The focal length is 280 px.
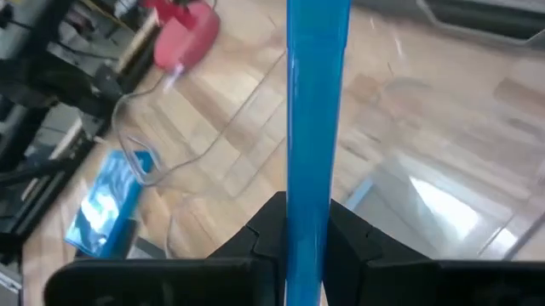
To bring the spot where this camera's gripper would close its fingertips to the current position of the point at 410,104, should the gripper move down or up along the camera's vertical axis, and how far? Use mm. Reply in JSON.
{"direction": "up", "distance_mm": 64}

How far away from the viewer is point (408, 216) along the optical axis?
8.67 inches

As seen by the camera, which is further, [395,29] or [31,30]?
[31,30]

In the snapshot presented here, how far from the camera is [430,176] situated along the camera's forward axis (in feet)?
0.728

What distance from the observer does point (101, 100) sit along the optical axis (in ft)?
1.823

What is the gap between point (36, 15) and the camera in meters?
0.478

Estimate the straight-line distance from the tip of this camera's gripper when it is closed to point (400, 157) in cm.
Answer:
16.4

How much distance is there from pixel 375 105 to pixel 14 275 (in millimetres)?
722

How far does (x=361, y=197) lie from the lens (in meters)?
0.245

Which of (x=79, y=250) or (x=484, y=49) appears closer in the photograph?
(x=484, y=49)

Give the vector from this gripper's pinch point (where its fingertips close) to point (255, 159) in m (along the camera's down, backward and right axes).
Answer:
(-0.013, -0.218, -0.033)

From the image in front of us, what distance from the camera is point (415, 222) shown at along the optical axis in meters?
0.216

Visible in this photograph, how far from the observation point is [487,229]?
19.1 cm

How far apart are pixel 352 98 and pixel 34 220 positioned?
2.293 ft

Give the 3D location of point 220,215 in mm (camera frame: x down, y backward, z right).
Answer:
(71, -324, -62)

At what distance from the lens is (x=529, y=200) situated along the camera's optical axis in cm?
18.5

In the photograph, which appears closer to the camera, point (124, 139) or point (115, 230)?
point (115, 230)

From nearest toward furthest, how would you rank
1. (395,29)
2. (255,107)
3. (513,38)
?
(513,38) < (395,29) < (255,107)

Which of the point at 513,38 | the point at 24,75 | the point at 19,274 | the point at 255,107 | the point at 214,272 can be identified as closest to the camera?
the point at 214,272

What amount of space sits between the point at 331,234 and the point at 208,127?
13.48 inches

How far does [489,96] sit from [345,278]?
0.227 metres

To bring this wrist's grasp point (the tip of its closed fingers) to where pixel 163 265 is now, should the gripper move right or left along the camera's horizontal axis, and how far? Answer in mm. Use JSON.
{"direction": "left", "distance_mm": 25}

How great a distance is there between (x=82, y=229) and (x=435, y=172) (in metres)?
0.499

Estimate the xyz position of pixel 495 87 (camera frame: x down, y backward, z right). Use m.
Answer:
(-0.053, -0.218, 0.175)

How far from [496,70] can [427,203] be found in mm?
121

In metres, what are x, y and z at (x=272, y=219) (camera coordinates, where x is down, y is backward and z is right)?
(0.019, -0.080, 0.000)

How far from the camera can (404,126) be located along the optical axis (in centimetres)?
24.7
